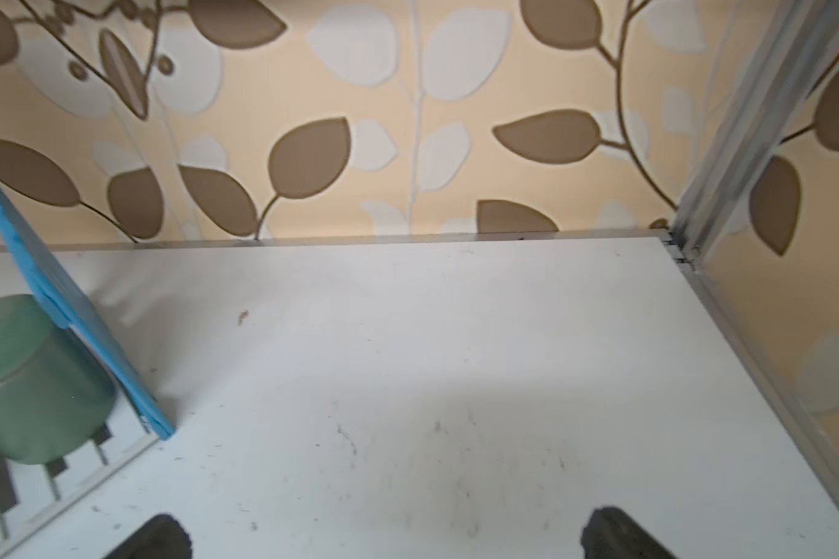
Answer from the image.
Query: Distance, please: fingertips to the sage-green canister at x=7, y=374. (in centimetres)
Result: 27.3
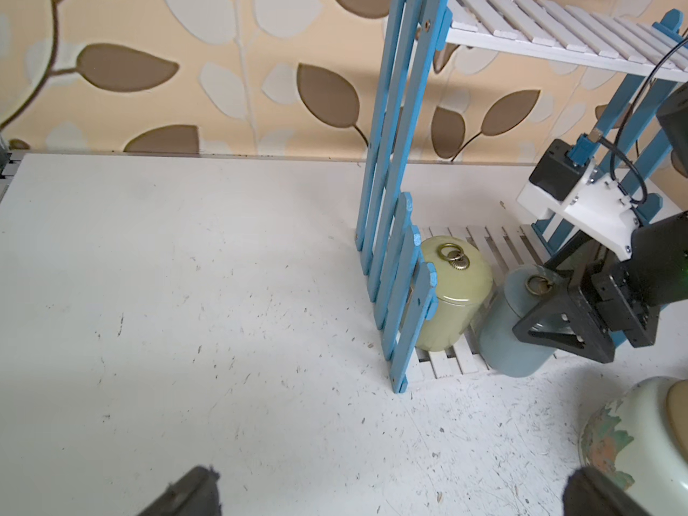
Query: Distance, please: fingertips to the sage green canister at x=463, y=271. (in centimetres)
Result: 25.0
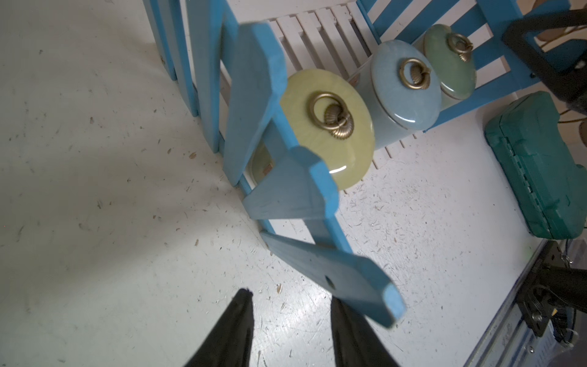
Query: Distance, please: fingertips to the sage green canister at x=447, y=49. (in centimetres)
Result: 25.5
